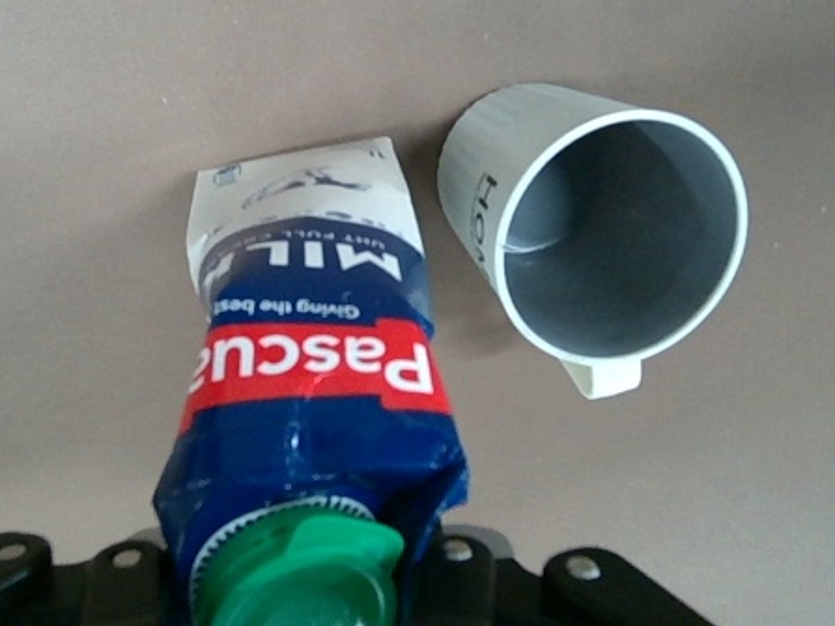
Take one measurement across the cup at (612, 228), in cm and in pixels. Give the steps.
Real span ≈ 11.8 cm
Edge pixels: (482, 98), (704, 320)
Apparent span = √((704 − 482)² + (320 − 98)²) = 314 px
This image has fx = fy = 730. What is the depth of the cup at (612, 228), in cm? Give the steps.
Distance from the camera = focal length × real span / apparent span = 730 × 11.8 / 314 = 27.4 cm
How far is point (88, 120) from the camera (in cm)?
27.7
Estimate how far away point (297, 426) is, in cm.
11.3
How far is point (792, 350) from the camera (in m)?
0.36
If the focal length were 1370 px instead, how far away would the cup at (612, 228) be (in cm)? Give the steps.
Distance from the camera = focal length × real span / apparent span = 1370 × 11.8 / 314 = 51.5 cm
